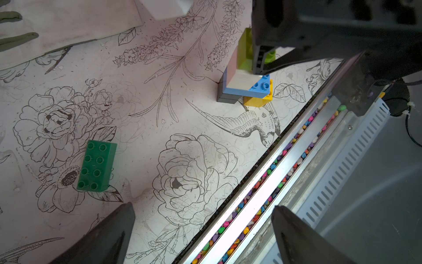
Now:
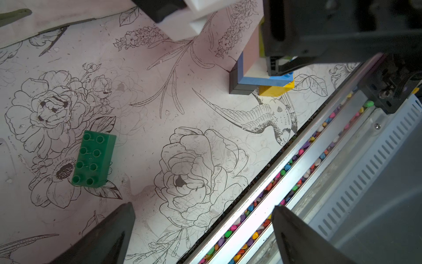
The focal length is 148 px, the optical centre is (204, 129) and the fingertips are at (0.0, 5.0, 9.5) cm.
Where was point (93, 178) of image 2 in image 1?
[97, 183]
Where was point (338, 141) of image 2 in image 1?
[317, 141]
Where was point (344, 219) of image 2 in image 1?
[325, 211]
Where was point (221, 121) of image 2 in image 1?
[212, 127]
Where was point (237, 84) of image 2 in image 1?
[222, 93]
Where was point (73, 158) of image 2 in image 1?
[77, 166]
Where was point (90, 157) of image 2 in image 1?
[93, 164]
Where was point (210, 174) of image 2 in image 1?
[203, 176]
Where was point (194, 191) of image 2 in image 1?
[189, 192]
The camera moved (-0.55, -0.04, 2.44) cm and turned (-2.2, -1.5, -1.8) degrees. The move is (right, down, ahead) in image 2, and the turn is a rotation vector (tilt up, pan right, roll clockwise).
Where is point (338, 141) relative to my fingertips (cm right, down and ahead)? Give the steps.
In image 1: (317, 141)
Lens distortion: small
Without the rotation = (317, 141) rotated by (2.2, 1.5, 1.8) degrees = (323, 139)
Disparity in x = 323 - 338 = -15 px
Pixels from centre = 323 - 204 = 119 px
Depth = (focal length * move right - pixels from centre * move ahead) / disparity = (148 * (-0.55) - 119 * 2.44) / (-15) = (-81.4 - 290.36) / (-15) = -371.76 / (-15) = 24.8 cm
Right of the camera ~ 22.6 cm
Down from the camera ~ 1.8 cm
From the fingertips = (right, down, depth) - fingertips = (22.6, 1.8, 24.8) - (0.0, 5.0, 9.5) = (22.6, -3.2, 15.3) cm
Would the fingertips close on that exact spot? no
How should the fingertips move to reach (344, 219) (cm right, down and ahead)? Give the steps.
In image 1: (325, 211)
Lens distortion: small
Without the rotation = (325, 211) rotated by (2.2, 1.5, 1.8) degrees = (326, 209)
Disparity in x = 326 - 344 = -18 px
Pixels from centre = 326 - 204 = 122 px
Depth = (focal length * move right - pixels from centre * move ahead) / disparity = (148 * (-0.55) - 122 * 2.44) / (-18) = (-81.4 - 297.68) / (-18) = -379.08 / (-18) = 21.1 cm
Right of the camera ~ 20.1 cm
Down from the camera ~ 11.9 cm
From the fingertips = (right, down, depth) - fingertips = (20.1, 11.9, 21.1) - (0.0, 5.0, 9.5) = (20.1, 6.9, 11.6) cm
Would the fingertips close on that exact spot? no
